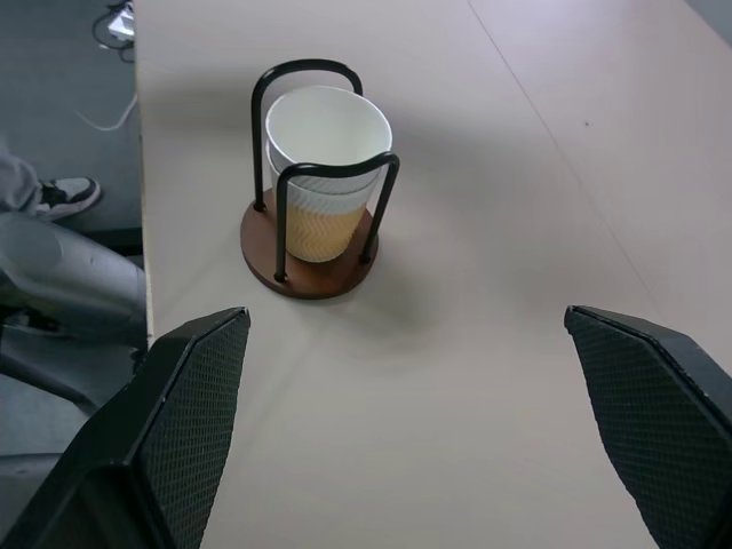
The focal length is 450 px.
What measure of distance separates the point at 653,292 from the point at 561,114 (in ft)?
0.721

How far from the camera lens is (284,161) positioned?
0.784 feet

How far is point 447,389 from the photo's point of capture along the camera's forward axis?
0.316 meters

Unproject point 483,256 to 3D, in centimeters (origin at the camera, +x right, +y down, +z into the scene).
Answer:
(10.3, -1.5, 37.8)

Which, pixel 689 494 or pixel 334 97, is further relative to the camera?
pixel 334 97

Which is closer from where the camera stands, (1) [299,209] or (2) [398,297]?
(1) [299,209]

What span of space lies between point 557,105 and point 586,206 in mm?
142

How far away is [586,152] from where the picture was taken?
47.0 centimetres

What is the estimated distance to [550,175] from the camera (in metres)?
0.443

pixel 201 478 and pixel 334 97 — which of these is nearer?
pixel 201 478

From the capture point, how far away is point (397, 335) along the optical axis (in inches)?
12.96

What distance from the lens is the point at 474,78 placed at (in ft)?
1.627

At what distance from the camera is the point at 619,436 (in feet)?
0.273

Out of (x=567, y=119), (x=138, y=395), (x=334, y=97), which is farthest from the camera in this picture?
(x=567, y=119)

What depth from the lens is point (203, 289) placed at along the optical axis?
319 mm

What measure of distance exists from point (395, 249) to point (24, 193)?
1.071 m

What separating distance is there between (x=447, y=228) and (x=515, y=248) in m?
0.062

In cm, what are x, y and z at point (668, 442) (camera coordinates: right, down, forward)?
(4.8, 2.6, 7.0)

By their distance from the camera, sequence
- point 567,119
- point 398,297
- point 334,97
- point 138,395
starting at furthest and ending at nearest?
1. point 567,119
2. point 398,297
3. point 334,97
4. point 138,395

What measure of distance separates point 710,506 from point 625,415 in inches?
0.78

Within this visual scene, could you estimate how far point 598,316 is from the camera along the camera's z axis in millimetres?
93

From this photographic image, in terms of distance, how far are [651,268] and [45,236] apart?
574 mm

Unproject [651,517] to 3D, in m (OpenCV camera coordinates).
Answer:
(0.048, 0.040, 0.074)
